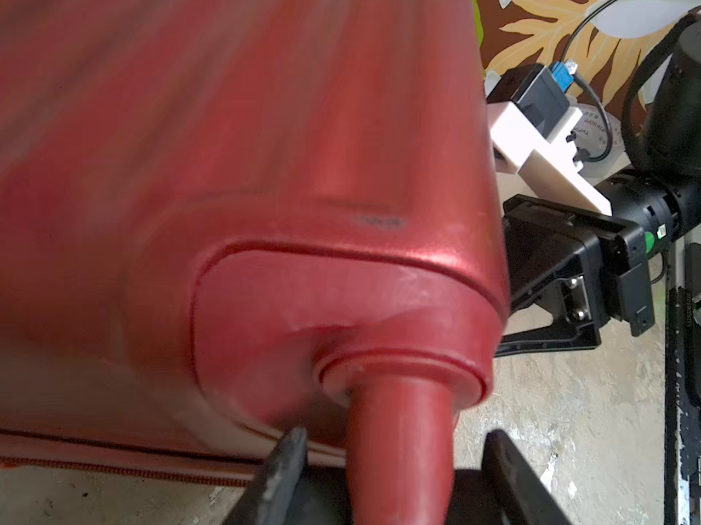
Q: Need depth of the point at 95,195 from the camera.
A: 3.2 inches
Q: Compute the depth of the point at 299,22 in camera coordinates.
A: 4.2 inches
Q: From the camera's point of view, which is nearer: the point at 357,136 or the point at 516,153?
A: the point at 357,136
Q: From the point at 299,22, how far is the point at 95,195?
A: 2.7 inches
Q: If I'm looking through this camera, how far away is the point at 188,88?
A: 3.8 inches
